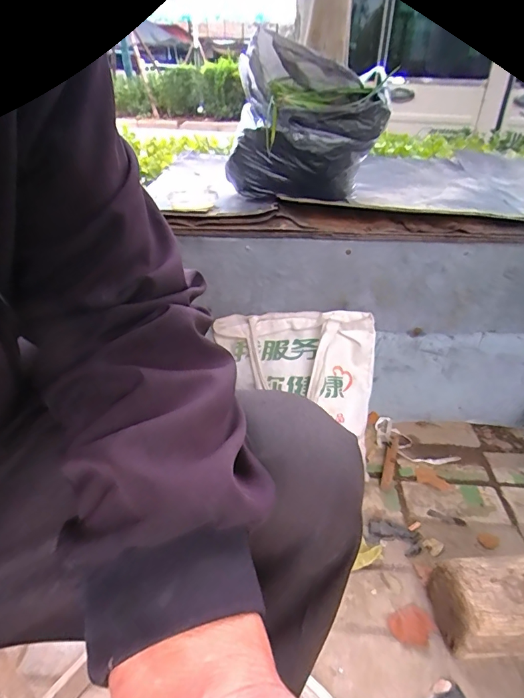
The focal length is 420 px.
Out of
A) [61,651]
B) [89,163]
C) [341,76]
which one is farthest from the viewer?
[341,76]

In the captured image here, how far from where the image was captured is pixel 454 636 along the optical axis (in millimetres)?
567

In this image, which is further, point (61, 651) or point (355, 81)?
point (355, 81)

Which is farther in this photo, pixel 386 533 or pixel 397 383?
pixel 397 383

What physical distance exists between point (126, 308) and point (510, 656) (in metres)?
0.71

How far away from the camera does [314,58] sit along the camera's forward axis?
0.81 m

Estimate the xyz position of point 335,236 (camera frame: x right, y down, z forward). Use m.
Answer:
(0.136, -0.208, 0.785)

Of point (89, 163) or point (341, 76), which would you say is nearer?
point (89, 163)

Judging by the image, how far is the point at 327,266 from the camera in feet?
2.71

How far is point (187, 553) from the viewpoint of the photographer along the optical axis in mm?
179

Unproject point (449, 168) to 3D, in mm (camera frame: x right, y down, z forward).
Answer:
(608, -587, 1374)

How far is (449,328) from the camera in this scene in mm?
912

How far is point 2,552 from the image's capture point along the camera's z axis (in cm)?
25.0

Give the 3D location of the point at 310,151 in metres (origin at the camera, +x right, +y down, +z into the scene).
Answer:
(0.091, -0.368, 0.786)

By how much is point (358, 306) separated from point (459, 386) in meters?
0.33

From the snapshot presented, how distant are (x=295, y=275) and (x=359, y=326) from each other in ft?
0.53

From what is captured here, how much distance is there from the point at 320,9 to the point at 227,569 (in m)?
1.56

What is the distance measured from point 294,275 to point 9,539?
67.1 cm

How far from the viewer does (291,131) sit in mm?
748

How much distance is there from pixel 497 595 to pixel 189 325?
567 millimetres

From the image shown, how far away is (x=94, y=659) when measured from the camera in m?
0.17

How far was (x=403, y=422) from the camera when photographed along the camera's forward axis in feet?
3.38

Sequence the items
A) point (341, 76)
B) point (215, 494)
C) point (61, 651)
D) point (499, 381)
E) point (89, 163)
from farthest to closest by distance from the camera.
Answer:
point (499, 381) → point (341, 76) → point (61, 651) → point (89, 163) → point (215, 494)
